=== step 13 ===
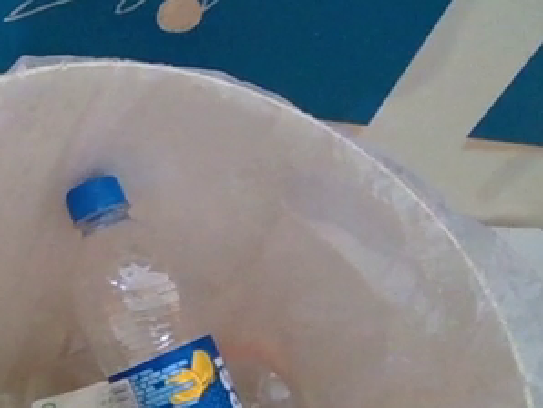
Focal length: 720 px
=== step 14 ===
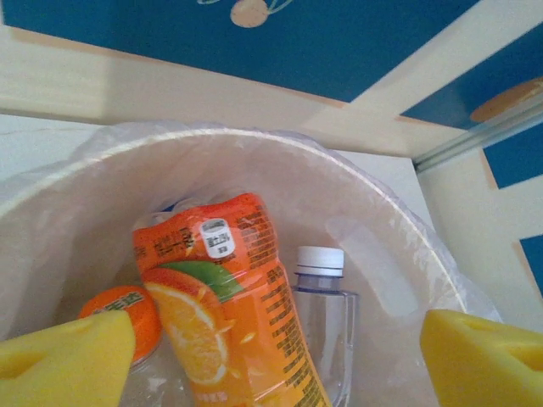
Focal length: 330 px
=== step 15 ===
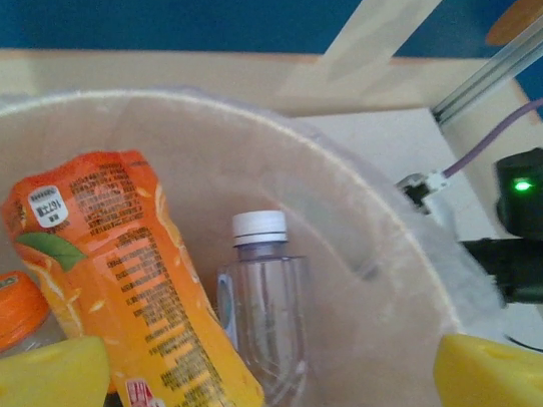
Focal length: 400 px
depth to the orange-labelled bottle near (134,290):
14.5 cm
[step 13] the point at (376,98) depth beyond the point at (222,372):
33.4 cm
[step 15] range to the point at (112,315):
14.3 cm
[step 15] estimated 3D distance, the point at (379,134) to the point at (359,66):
15.5 cm
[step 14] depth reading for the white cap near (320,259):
21.5 cm
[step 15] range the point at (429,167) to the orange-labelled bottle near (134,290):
66.1 cm
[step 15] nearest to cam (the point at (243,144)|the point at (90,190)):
the point at (90,190)
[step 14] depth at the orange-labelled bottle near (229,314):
12.9 cm
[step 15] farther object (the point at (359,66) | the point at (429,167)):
the point at (429,167)
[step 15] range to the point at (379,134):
69.0 cm
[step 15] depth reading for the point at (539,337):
63.6 cm
